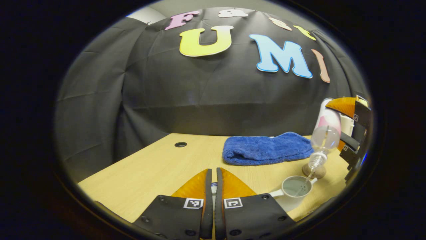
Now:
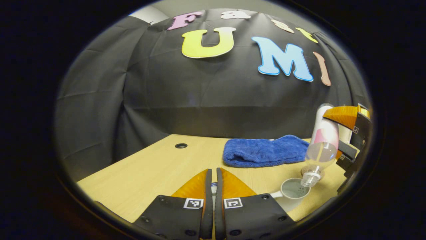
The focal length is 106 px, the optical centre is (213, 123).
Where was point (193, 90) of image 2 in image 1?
[192, 89]
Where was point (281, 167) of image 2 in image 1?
[282, 164]
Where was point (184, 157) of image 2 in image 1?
[184, 156]
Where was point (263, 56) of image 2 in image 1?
[261, 53]
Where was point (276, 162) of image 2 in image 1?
[276, 159]
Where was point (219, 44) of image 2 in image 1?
[217, 42]
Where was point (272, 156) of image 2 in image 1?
[272, 153]
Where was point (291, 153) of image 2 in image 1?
[292, 150]
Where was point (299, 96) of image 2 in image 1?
[298, 93]
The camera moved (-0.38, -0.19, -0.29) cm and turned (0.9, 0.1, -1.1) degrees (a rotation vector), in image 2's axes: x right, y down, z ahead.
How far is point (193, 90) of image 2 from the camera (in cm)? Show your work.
In image 1: (192, 89)
Lens distortion: too large to triangulate
Depth by eye ≈ 54.7 cm
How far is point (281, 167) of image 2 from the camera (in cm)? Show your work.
In image 1: (282, 164)
Lens distortion: too large to triangulate
Depth by eye ≈ 26.9 cm
